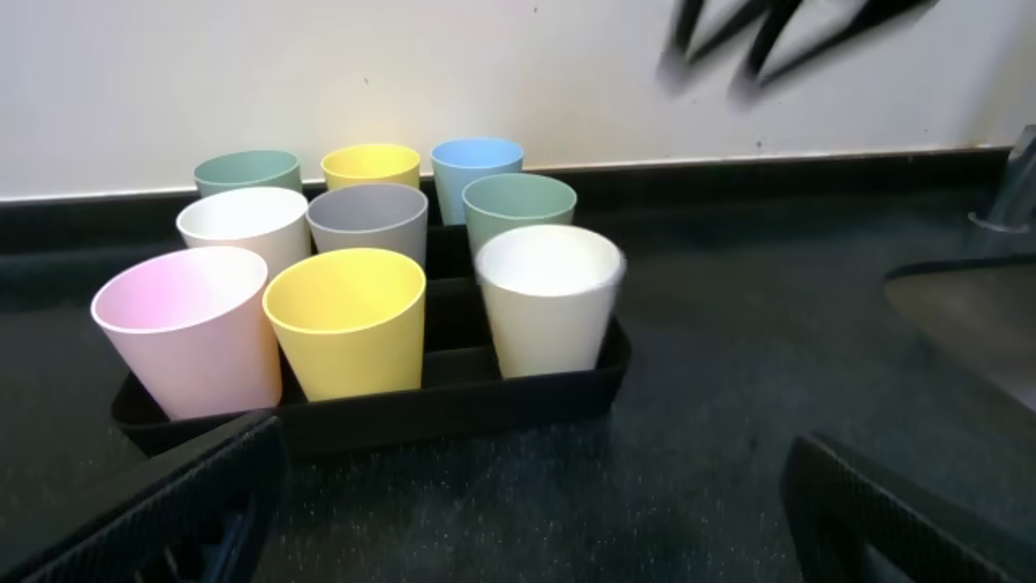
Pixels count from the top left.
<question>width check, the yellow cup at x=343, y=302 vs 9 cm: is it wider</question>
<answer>no</answer>
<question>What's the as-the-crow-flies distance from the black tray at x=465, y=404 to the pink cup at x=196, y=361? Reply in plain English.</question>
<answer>Straight-line distance, the black tray at x=465, y=404 to the pink cup at x=196, y=361: 12.8 cm.</answer>
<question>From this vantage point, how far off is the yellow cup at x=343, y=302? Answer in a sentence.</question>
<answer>From where the picture was taken, the yellow cup at x=343, y=302 is about 29.3 cm away.</answer>
